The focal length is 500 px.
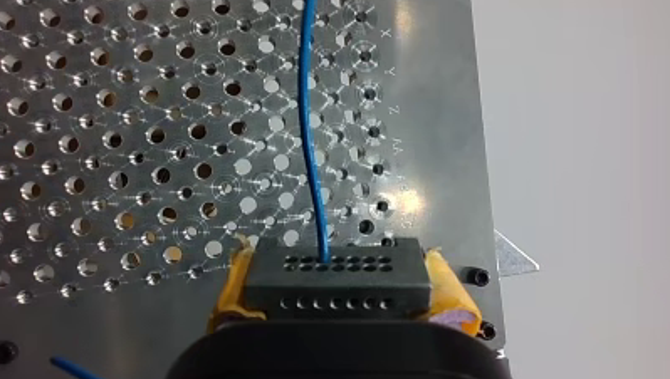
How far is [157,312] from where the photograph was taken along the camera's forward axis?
9.89 inches

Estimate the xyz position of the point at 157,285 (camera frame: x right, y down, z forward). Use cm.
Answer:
(-8.9, 4.8, 25.1)

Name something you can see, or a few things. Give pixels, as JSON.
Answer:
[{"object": "cable", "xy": [306, 128]}, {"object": "black connector block", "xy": [341, 280]}]

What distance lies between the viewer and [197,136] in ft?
0.838

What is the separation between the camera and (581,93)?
1.000 ft

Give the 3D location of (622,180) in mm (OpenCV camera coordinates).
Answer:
(175, -6, 312)

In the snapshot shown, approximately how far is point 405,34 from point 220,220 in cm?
13.8

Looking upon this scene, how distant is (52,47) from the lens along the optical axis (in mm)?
242

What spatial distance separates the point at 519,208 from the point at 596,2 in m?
0.131

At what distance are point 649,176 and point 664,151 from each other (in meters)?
0.019

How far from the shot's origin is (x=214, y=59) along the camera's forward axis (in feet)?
0.835

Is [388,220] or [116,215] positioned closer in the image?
[116,215]

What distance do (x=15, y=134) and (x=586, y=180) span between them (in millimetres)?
311

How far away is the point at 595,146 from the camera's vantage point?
0.308m

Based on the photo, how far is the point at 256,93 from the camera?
0.847 ft

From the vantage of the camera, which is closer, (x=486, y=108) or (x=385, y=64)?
(x=385, y=64)

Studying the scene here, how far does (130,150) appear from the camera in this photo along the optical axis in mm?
248
